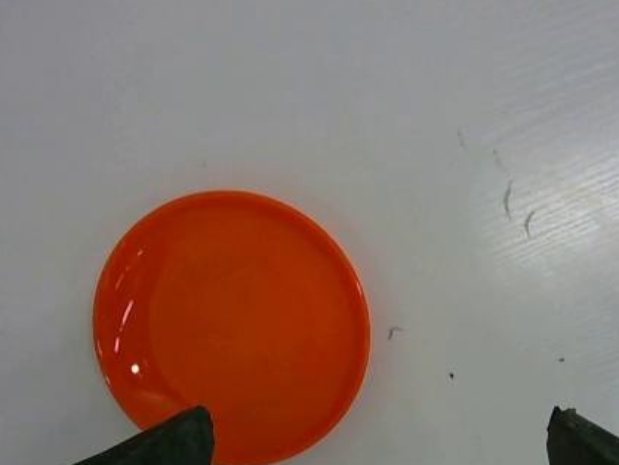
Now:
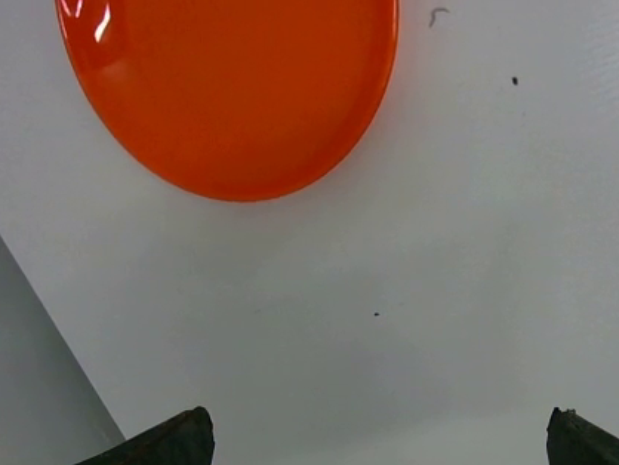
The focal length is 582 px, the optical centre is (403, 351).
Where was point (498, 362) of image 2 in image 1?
out of view
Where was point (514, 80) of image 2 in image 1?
[451, 375]
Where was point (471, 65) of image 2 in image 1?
[421, 365]
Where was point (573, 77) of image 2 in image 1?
[493, 372]
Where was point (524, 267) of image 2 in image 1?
out of view
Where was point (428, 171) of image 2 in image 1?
[391, 436]
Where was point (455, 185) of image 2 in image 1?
[412, 445]
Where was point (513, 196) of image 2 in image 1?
[456, 451]
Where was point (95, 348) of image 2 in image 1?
out of view
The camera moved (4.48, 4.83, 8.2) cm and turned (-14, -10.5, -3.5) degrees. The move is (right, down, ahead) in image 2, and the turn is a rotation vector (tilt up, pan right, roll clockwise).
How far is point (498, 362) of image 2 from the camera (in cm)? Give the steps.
In image 1: out of view, so can't triangulate
Depth: about 28.9 cm
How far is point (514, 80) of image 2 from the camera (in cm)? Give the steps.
In image 1: (451, 375)
Lens distortion: small
Corrected for the turn = (451, 375) rotated by (14, 10.5, 3.5) degrees = (567, 236)
Shift in y = 236 - 80 = 156 px
Pixels from centre = 236 - 351 = -115 px
Depth = (focal length * move down - pixels from centre * move ahead) / shift = (582 * 4.83 - (-115) * 8.2) / 156 = (2811.06 - (-943)) / 156 = 3754.06 / 156 = 24.1 cm
